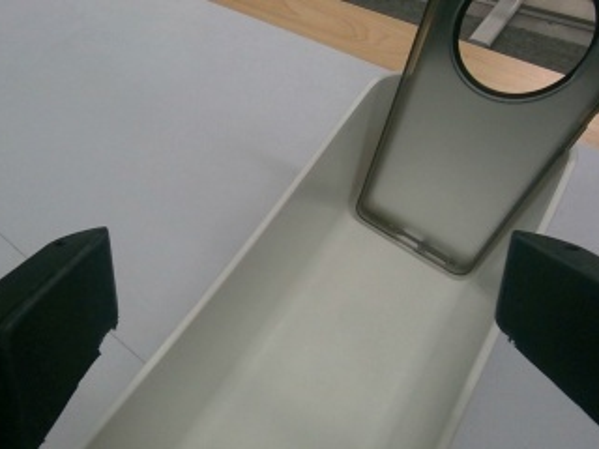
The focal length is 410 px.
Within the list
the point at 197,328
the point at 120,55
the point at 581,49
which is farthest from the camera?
the point at 581,49

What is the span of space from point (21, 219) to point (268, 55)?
24.8 centimetres

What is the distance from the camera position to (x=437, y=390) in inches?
8.78

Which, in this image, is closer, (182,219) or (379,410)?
(379,410)

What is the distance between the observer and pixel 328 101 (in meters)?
0.340

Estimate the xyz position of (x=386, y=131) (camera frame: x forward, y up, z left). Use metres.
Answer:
(0.229, 0.051, -0.047)

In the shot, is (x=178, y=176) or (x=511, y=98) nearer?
(x=511, y=98)

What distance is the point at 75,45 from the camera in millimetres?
383

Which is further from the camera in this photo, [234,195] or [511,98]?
[234,195]

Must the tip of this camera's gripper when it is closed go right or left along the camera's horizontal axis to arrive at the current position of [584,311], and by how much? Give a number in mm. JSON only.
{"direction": "right", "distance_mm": 52}

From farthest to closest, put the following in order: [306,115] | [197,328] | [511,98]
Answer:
[306,115]
[511,98]
[197,328]

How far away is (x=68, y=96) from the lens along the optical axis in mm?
347

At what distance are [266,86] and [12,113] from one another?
0.226 metres

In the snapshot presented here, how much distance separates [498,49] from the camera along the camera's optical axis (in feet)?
4.401

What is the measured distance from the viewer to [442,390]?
22.3 cm

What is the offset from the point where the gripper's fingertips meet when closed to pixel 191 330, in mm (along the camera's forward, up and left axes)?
(38, -33, 40)

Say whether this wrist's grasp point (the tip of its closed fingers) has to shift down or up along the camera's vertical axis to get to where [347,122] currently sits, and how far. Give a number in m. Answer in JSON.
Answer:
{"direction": "up", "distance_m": 0.056}

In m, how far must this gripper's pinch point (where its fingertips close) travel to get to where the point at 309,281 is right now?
0.142

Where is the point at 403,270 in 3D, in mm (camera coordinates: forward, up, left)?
(258, -28, -64)

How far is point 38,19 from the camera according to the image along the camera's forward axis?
407 millimetres

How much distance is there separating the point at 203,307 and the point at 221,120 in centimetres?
21.7

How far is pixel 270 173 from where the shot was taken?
302 millimetres

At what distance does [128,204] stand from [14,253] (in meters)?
0.084

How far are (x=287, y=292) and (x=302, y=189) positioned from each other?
0.081 m

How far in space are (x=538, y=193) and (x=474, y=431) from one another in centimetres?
12.4

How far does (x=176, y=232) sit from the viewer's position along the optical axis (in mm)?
276

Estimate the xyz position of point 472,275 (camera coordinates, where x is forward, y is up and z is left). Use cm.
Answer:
(25.1, -3.1, -10.2)
